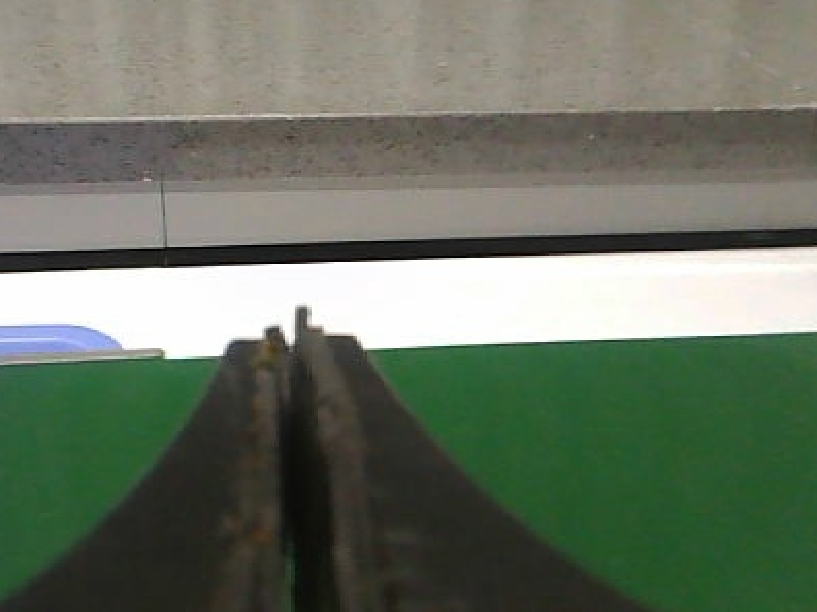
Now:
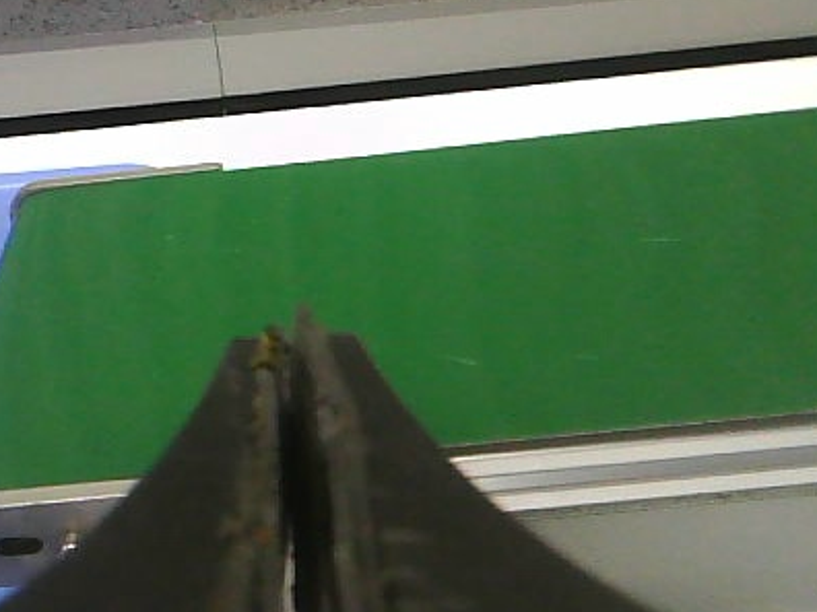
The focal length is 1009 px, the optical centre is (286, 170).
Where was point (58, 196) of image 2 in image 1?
[4, 374]
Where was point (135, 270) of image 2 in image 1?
[76, 467]
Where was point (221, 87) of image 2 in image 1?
[164, 239]
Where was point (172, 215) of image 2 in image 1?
[114, 406]
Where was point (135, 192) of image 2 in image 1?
[79, 377]
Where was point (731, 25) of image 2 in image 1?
[639, 216]
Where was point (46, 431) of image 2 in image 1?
out of view
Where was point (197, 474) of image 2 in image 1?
on the gripper
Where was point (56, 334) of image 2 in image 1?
out of view
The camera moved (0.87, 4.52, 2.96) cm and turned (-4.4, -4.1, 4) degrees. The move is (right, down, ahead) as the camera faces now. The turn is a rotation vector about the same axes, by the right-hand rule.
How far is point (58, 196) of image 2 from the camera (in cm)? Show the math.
Same point in image 1: (4, 374)
Lens distortion: small
Corrected for the turn = (4, 374) rotated by (4.4, 4.1, -4) degrees = (95, 308)
Shift in y = 308 - 196 = 112 px
Pixels from centre = 308 - 170 = 138 px
Depth = (focal length * move down - pixels from centre * move ahead) / shift = (1009 * 4.52 - 138 * 2.96) / 112 = (4560.68 - 408.48) / 112 = 4152.2 / 112 = 37.1 cm
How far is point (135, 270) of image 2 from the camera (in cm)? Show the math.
Same point in image 1: (76, 467)
Lens distortion: small
Corrected for the turn = (76, 467) rotated by (4.4, 4.1, -4) degrees = (171, 393)
Shift in y = 393 - 270 = 123 px
Pixels from centre = 393 - 170 = 223 px
Depth = (focal length * move down - pixels from centre * move ahead) / shift = (1009 * 4.52 - 223 * 2.96) / 123 = (4560.68 - 660.08) / 123 = 3900.6 / 123 = 31.7 cm
